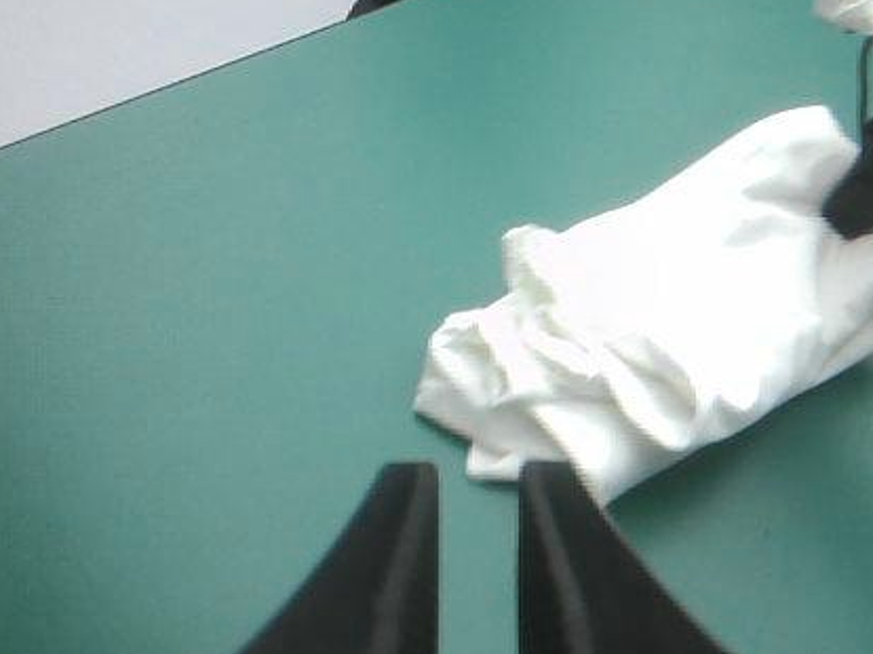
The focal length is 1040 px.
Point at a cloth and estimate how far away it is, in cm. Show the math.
Position in the image: (650, 328)
Opposite edges: (445, 426), (826, 222)
Span in pixels = √((826 - 445)² + (426 - 222)²) = 432 px
Actual span ≈ 22.5 cm
Depth = focal length · actual span / span in pixels = 1040 · 22.5 / 432 = 54.2 cm
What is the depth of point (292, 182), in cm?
64.9
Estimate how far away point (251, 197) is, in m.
0.641
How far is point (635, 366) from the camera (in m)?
0.505
